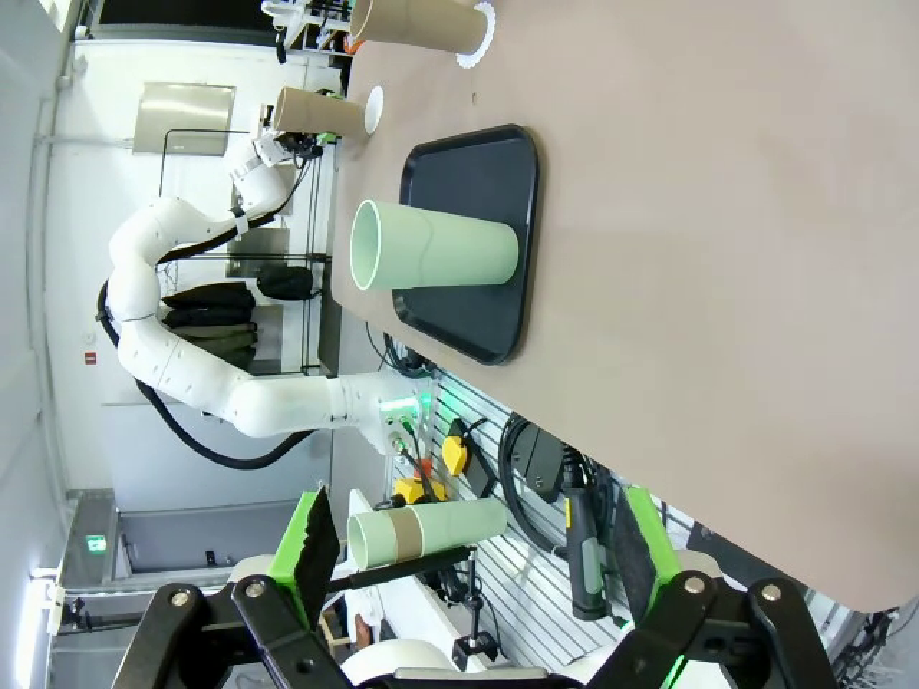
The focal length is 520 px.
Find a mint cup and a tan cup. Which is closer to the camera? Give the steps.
Mint cup: pixel (407, 247), depth ≈ 45.8 cm
Tan cup: pixel (441, 25), depth ≈ 54.2 cm
Compare the depths: 45.8 < 54.2
Closer: mint cup
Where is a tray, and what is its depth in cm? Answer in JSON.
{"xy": [480, 172], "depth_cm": 59.2}
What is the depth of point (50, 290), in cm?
330.6
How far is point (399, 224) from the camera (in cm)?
45.4
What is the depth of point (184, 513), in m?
4.301
